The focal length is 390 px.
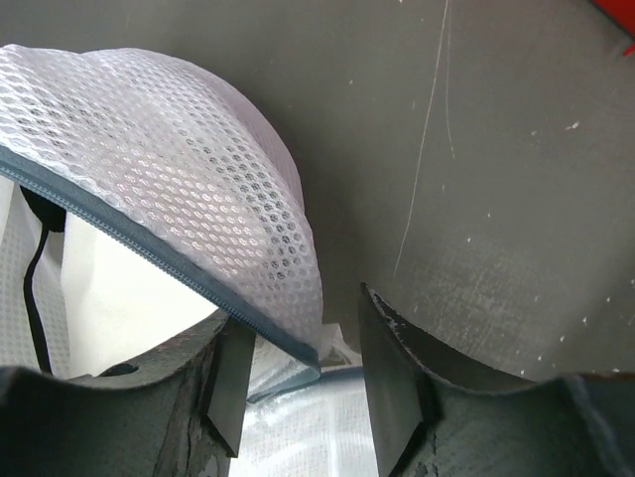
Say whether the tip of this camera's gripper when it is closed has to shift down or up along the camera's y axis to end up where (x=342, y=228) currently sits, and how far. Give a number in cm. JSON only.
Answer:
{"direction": "up", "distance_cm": 2.8}

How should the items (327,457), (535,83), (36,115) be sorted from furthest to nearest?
(535,83), (327,457), (36,115)

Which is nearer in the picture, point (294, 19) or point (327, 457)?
point (327, 457)

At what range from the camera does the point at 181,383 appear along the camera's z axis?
0.216 ft

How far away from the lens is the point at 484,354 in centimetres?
21.5

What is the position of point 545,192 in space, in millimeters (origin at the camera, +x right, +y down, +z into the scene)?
(120, -26, 204)

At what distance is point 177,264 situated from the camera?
9.4 cm

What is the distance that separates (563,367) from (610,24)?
6.99 inches

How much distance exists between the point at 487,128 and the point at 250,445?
7.81 inches

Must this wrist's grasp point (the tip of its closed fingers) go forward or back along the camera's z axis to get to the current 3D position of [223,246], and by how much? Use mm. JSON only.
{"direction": "back", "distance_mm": 47}

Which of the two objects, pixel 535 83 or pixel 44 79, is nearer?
pixel 44 79

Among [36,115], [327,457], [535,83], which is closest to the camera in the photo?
[36,115]

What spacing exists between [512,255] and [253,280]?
16.0cm

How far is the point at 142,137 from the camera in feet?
0.34

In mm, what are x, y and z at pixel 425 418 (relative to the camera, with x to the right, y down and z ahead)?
(18, 30, 66)

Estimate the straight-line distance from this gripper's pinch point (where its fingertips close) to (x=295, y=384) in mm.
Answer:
42

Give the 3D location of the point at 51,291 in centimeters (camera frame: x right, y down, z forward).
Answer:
(-13.8, 2.6, 19.9)

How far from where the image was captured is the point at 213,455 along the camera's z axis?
0.278ft

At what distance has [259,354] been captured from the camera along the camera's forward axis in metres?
0.15

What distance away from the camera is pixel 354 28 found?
8.45 inches

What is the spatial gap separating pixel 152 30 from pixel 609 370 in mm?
325

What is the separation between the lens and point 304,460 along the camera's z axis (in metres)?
0.18

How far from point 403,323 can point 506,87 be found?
16.2cm

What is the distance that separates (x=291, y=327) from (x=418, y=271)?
123mm

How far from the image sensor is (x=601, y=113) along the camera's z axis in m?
0.20

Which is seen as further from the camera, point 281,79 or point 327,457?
point 281,79

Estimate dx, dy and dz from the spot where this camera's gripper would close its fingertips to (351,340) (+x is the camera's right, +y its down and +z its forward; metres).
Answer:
(0.024, 0.037, 0.078)
